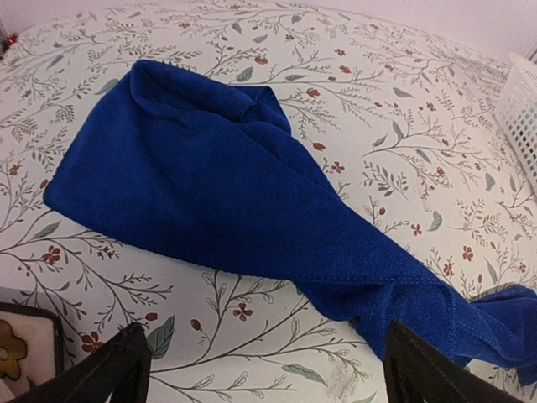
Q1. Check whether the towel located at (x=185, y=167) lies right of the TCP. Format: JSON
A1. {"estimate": false}

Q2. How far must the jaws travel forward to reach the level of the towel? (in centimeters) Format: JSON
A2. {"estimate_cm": 14}

